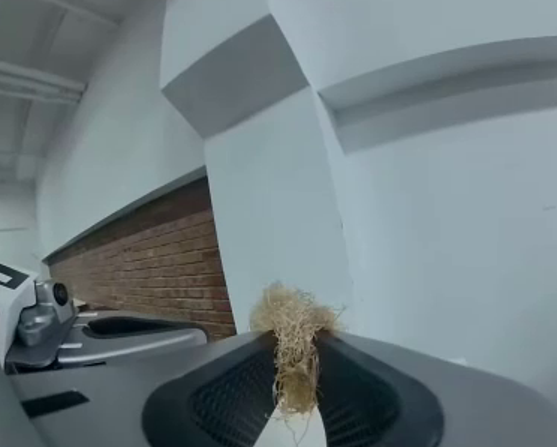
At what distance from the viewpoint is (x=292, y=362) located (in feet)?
0.329

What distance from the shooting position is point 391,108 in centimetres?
61.1

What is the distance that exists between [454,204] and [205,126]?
837mm

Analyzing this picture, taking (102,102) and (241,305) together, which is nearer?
(241,305)

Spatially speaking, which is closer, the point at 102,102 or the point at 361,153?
the point at 361,153

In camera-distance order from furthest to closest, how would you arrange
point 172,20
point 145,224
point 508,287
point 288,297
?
point 145,224
point 172,20
point 508,287
point 288,297

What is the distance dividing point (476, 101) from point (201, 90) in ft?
2.830

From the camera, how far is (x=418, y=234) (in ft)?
1.925

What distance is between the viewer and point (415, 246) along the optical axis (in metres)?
0.591

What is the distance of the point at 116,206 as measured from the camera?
1358 millimetres

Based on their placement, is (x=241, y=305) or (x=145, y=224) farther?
(x=145, y=224)

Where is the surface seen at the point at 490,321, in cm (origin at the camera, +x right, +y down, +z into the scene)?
(62.7, 30.5, 48.4)

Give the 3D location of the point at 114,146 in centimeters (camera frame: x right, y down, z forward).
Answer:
(-118.1, -53.7, 140.4)

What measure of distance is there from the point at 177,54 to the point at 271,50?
0.294 m

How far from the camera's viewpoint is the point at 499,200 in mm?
475

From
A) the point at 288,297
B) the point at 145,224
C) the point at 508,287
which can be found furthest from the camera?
the point at 145,224

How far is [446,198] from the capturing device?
0.546 m

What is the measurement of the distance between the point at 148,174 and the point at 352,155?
1.104m

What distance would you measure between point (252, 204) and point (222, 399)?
2.049 ft

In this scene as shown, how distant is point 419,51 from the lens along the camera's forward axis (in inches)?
17.98

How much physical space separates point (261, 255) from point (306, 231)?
15.9cm

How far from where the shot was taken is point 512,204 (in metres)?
0.455

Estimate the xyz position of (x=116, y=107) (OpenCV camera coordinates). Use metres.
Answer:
(-1.268, -0.873, 1.448)
